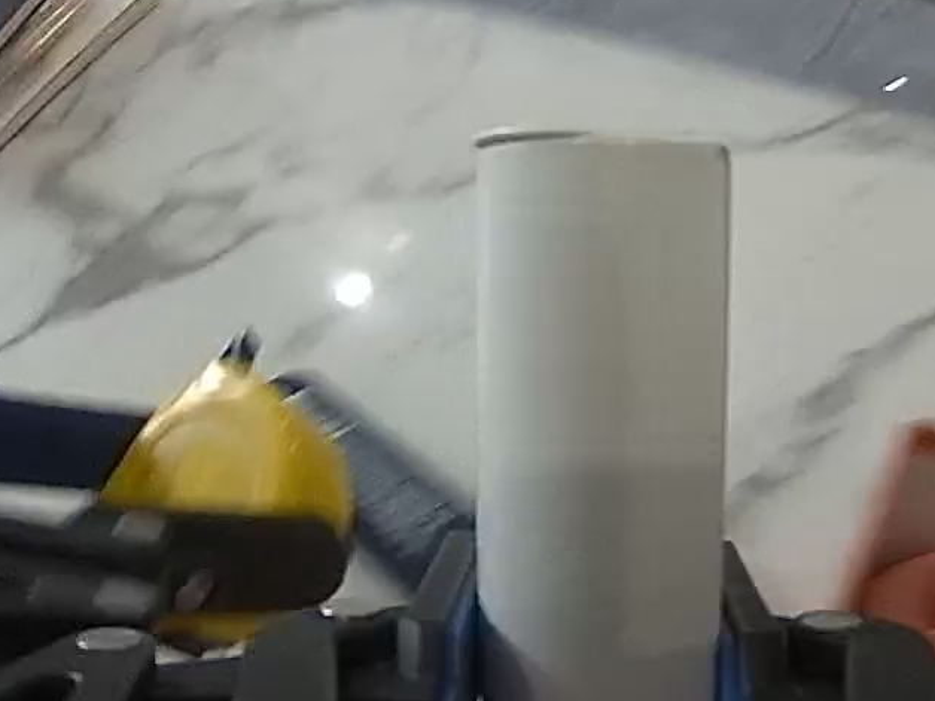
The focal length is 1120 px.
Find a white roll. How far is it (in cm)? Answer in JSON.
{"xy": [599, 237], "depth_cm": 11.0}
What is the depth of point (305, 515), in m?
0.179
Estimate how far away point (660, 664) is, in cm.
10.9
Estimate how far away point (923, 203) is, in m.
0.547
